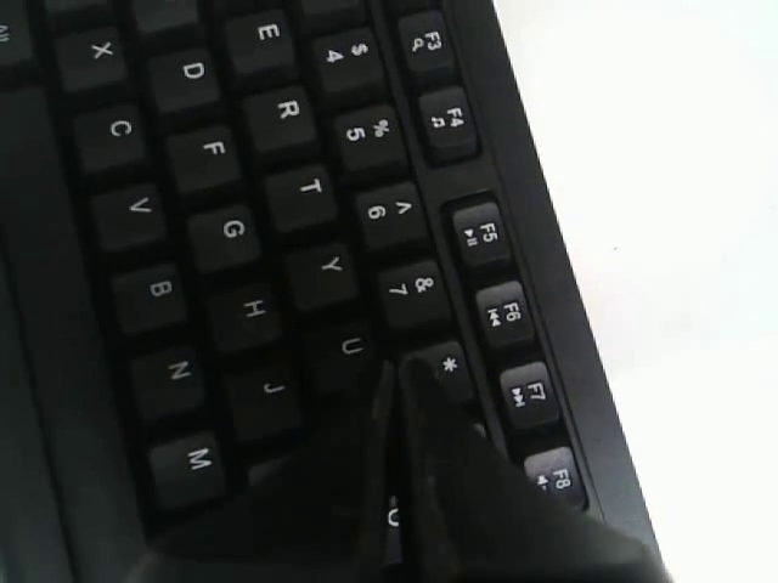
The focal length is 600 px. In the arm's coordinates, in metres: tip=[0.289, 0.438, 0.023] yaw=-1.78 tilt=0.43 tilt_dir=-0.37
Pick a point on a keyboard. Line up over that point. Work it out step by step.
Keyboard: pixel (258, 193)
Going straight down, the gripper lands at: (389, 422)
Error right in the picture ≈ -0.030 m
Error up in the picture ≈ 0.051 m
Picture right, in the arm's axes = (cos(yaw), sin(yaw)) = (cos(-1.78), sin(-1.78)) = (-0.208, -0.978)
Picture up, in the arm's axes = (-sin(yaw), cos(yaw)) = (0.978, -0.208)
Move = error right × picture right + error up × picture up = -0.030 × (-0.208, -0.978) + 0.051 × (0.978, -0.208) = (0.056, 0.019) m
Target = tip + move = (0.289, 0.438) + (0.056, 0.019) = (0.345, 0.457) m
Length of the move = √(0.056² + 0.019²) = 0.059 m
Lined up already (within 0.02 m)? 0.059 ≥ 0.02, so no
